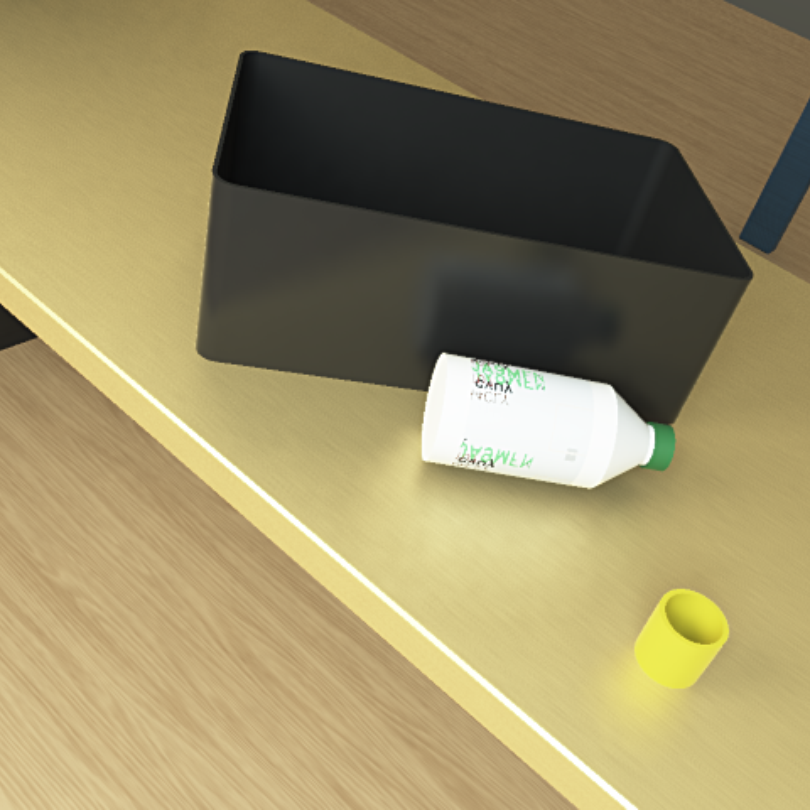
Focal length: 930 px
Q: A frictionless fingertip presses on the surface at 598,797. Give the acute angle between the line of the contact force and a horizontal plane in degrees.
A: 1
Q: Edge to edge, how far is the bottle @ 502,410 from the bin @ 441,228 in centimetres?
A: 2.2
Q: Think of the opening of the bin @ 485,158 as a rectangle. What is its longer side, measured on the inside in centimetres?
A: 33.9
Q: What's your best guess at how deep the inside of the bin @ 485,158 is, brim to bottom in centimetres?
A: 12.3
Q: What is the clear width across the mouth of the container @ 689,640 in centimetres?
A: 3.2
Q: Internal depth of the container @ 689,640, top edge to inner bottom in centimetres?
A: 3.2
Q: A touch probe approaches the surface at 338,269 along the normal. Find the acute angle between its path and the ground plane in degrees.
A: 0
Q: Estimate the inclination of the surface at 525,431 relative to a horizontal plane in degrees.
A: 59
